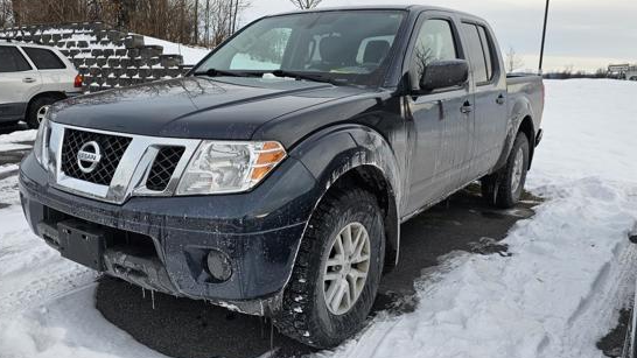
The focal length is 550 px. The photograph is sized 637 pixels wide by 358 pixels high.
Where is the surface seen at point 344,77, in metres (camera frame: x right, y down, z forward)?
(0.15, -0.58, 3.12)

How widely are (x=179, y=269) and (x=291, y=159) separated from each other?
24.4 inches

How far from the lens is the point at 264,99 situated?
256cm

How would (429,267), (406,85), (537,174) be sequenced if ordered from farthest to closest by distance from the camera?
(537,174)
(429,267)
(406,85)

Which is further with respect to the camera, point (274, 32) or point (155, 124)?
point (274, 32)

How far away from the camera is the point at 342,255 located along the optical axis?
2.52 metres

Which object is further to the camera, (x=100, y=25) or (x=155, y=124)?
(x=100, y=25)

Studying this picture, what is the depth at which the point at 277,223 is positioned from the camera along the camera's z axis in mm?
2090

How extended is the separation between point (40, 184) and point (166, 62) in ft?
30.2

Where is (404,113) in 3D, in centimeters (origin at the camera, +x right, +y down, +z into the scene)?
(47, -36, 301)

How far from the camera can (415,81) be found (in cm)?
319

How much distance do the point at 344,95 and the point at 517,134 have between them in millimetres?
2954

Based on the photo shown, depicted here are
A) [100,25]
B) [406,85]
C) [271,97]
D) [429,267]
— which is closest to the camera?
[271,97]

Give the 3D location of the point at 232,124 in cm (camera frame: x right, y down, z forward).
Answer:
(-34, -22, 216)

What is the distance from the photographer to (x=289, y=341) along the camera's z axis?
2.68m

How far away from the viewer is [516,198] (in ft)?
17.8

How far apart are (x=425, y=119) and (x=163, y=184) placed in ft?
5.55

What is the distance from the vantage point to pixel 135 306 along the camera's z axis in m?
2.95

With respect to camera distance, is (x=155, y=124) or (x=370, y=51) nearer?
(x=155, y=124)

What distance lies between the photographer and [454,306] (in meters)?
3.05

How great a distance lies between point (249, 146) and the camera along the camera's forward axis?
6.96 feet

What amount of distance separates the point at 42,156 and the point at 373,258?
1.73 m

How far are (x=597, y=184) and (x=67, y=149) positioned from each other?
18.1 feet
